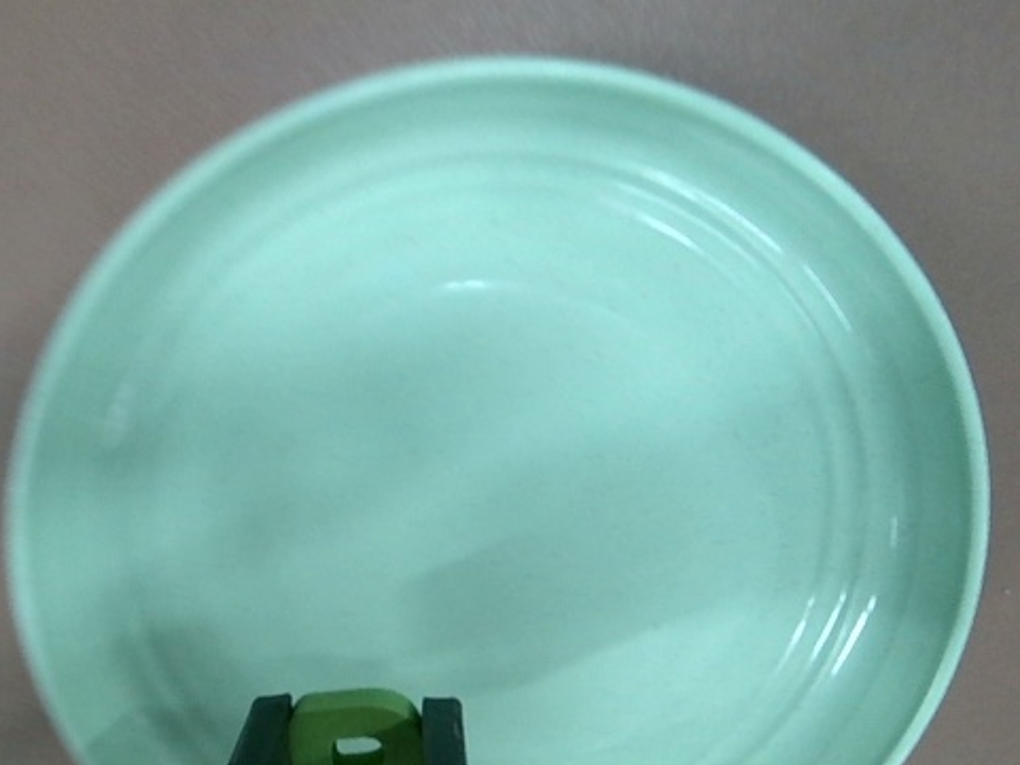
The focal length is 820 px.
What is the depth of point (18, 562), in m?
0.164
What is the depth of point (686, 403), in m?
0.180
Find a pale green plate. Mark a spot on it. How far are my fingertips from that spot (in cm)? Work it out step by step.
Where the fingertips would meet: at (355, 742), depth: about 16.4 cm
Pale green plate: at (531, 418), depth: about 18.1 cm
Ahead = object depth - fingertip depth = 18.1 - 16.4 = 1.7 cm
Right of the fingertips: about 3.7 cm
Down from the fingertips: about -6.5 cm
Distance = sqrt(ahead^2 + right^2 + down^2) = sqrt(1.7^2 + 3.7^2 + (-6.5)^2) = 7.7 cm
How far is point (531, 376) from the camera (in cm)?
17.8
